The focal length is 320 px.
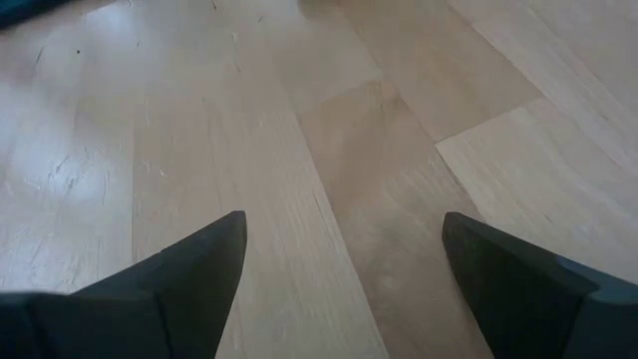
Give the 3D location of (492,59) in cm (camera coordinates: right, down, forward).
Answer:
(7.6, -5.3, 14.1)

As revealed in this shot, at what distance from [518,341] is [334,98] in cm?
11.9

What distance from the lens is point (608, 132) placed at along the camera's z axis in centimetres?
11.2

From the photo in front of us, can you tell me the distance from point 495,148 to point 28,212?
23.8cm

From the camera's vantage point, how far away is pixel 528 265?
69mm

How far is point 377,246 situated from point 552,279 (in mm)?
59

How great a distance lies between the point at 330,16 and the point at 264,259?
0.474ft

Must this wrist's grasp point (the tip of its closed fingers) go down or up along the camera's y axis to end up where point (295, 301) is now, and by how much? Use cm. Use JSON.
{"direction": "down", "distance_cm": 2.4}

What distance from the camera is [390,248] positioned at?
0.375ft

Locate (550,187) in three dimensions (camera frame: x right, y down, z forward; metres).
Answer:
(0.078, 0.003, 0.109)

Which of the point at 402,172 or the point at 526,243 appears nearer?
the point at 526,243

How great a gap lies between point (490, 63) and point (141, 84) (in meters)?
0.205

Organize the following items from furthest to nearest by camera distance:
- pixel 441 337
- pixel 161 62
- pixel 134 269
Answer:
pixel 161 62
pixel 441 337
pixel 134 269

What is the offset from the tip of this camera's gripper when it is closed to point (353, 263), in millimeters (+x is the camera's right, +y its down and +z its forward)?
(2, 11, 7)

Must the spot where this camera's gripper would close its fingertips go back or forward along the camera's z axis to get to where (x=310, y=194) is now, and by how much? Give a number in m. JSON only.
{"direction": "forward", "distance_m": 0.025}

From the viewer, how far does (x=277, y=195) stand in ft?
0.456

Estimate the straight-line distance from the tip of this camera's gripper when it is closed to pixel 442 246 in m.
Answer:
0.031

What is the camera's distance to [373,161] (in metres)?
0.134

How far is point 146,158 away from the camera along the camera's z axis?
17.5 centimetres

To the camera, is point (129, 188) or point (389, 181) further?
point (129, 188)

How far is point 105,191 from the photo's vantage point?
171mm

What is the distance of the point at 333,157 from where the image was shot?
0.461 feet

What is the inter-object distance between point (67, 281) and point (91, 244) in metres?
0.018

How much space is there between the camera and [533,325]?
2.69 inches

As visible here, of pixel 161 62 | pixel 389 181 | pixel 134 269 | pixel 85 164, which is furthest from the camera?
pixel 161 62

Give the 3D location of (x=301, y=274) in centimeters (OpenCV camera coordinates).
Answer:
(-0.6, 3.4, 11.9)

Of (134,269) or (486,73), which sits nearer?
(134,269)
